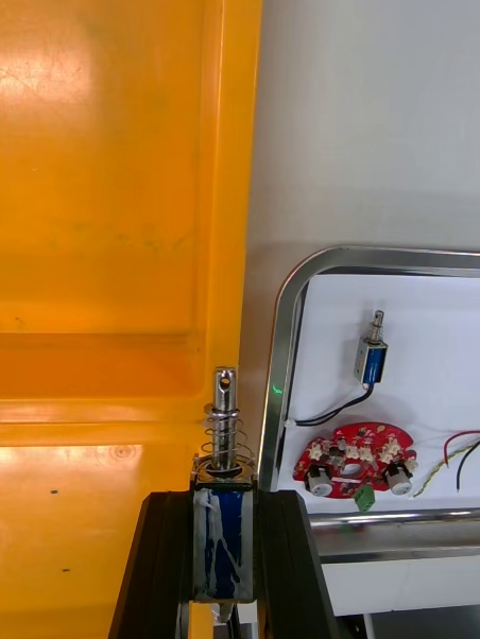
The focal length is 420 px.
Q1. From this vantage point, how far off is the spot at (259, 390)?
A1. 11.8in or so.

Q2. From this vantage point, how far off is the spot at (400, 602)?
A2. 16.8in or so.

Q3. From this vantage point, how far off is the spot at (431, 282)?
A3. 11.1in or so.

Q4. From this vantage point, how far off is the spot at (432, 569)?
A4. 16.2in or so.

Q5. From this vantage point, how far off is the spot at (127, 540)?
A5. 13.4in or so.

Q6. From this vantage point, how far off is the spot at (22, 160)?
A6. 8.6in or so.

